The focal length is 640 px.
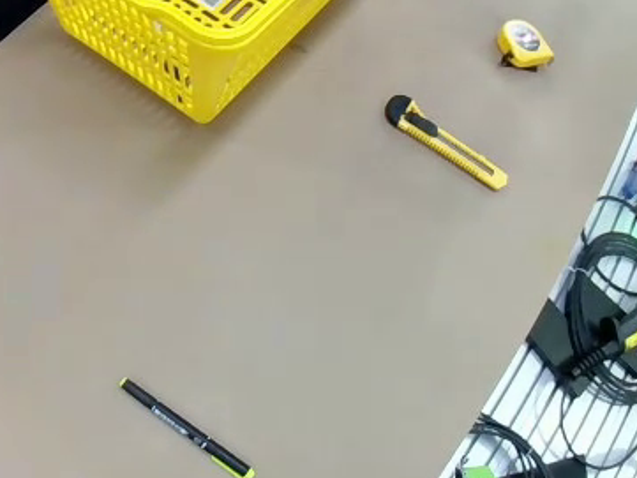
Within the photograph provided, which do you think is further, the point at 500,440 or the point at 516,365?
the point at 516,365

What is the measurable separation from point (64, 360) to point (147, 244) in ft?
0.410

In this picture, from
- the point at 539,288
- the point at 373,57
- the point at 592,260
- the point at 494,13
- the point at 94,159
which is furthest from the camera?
the point at 592,260

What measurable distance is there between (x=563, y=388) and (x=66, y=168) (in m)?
0.633

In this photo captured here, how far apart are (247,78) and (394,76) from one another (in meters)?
0.172

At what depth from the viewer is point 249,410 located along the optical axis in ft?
1.705

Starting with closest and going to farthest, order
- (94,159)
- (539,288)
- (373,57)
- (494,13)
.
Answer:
(94,159)
(539,288)
(373,57)
(494,13)

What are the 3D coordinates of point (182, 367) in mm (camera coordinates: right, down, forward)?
(-113, 108, 518)

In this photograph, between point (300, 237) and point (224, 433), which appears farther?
point (300, 237)

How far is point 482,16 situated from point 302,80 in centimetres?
26.1

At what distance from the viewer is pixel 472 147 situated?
26.07 inches

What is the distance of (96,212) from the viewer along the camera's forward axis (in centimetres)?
54.5

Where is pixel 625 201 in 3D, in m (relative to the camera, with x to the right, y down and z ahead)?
(0.457, -0.062, 0.877)

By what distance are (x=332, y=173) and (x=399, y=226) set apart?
8.1 centimetres

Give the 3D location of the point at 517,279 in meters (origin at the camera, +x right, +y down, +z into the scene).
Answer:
(0.202, 0.038, 0.624)

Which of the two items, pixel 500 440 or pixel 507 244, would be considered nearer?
pixel 507 244

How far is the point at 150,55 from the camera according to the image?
0.507 m

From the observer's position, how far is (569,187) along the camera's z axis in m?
0.679

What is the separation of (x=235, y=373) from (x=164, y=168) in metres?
0.198

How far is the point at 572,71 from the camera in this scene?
74.3cm

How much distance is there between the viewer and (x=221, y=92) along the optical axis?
539mm

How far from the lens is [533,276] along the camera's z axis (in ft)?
2.065

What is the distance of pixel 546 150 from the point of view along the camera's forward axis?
0.688 m
